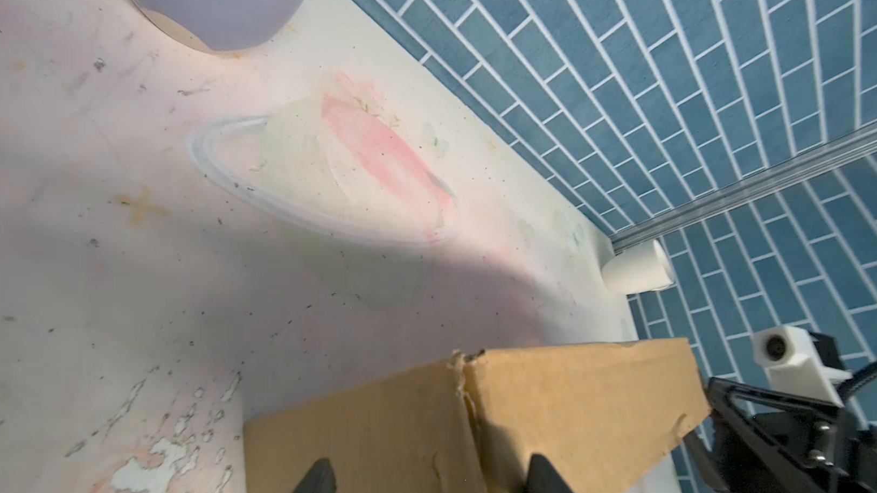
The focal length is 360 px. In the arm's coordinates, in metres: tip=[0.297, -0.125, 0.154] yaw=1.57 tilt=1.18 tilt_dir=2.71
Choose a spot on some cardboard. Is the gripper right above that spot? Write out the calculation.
Cardboard: pixel (427, 438)
Where the gripper would land: (428, 461)
Offset right in the image ≈ -0.002 m
Offset up in the image ≈ 0.005 m
Image right, in the arm's axes = (cos(yaw), sin(yaw)) = (cos(1.57), sin(1.57)) = (0.001, 1.000)
Image up, in the arm's axes = (-sin(yaw), cos(yaw)) = (-1.000, 0.001)
Move = offset right * image right + offset up * image up = -0.002 * (0.001, 1.000) + 0.005 * (-1.000, 0.001) = (-0.005, -0.002) m
Target = tip + move = (0.297, -0.125) + (-0.005, -0.002) = (0.292, -0.127) m
Length of the move = sqrt((-0.005)^2 + (-0.002)^2) = 0.005 m
Lined up (within 0.02 m)? 0.005 < 0.02, so yes
